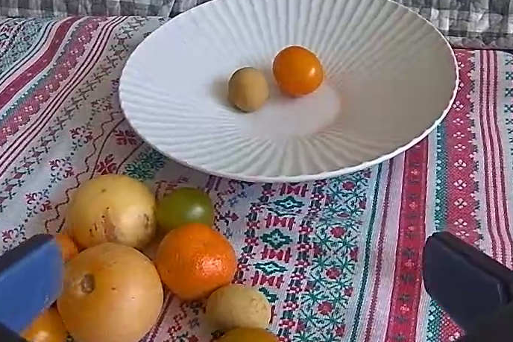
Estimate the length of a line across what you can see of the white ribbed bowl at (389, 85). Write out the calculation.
True span ≈ 20.5 cm
Opposite edges: (120, 83), (456, 83)
Span in pixels = 456 - 120 = 336 px
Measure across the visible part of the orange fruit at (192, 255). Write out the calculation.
True span ≈ 3.4 cm
Opposite edges: (177, 228), (212, 291)
Span in pixels = sqrt((212 - 177)^2 + (291 - 228)^2) = 72 px
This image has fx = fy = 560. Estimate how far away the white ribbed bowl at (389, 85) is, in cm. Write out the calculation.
Distance from the camera = focal length * true span / span in pixels = 560 * 20.5 / 336 = 34.2 cm
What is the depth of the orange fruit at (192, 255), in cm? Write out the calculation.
Distance from the camera = focal length * true span / span in pixels = 560 * 3.4 / 72 = 26.4 cm
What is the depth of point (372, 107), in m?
0.340
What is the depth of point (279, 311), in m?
0.249
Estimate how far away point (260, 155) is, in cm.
31.1
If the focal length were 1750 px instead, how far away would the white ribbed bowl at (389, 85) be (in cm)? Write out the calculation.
Distance from the camera = focal length * true span / span in pixels = 1750 * 20.5 / 336 = 106.8 cm
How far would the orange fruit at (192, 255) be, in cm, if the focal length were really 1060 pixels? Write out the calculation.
Distance from the camera = focal length * true span / span in pixels = 1060 * 3.4 / 72 = 50.1 cm
